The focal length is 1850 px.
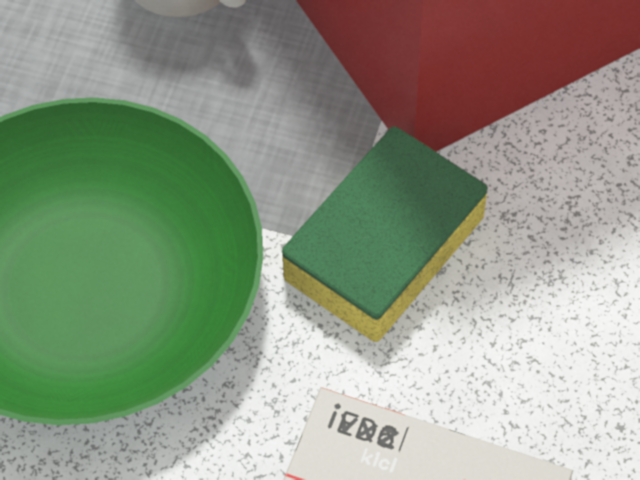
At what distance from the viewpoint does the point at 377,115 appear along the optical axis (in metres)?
1.038

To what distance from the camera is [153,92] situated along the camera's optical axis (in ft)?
3.435

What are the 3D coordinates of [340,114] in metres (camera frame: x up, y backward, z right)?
(0.070, -1.038, 0.012)

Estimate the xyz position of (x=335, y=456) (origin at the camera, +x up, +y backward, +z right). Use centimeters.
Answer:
(-10.2, -87.0, 0.7)

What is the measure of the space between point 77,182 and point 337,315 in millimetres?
162

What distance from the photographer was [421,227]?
965 millimetres

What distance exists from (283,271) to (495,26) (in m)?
0.169

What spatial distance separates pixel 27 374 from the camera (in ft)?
3.127

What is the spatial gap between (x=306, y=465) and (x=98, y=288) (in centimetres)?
17.8

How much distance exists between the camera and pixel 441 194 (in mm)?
975

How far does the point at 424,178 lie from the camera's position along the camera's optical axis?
979mm

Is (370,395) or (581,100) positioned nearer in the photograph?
(370,395)

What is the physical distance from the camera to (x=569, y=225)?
1.002 meters

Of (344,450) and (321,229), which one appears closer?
(344,450)

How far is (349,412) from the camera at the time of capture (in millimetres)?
881

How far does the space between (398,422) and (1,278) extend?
242 millimetres

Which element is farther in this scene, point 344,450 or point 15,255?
point 15,255
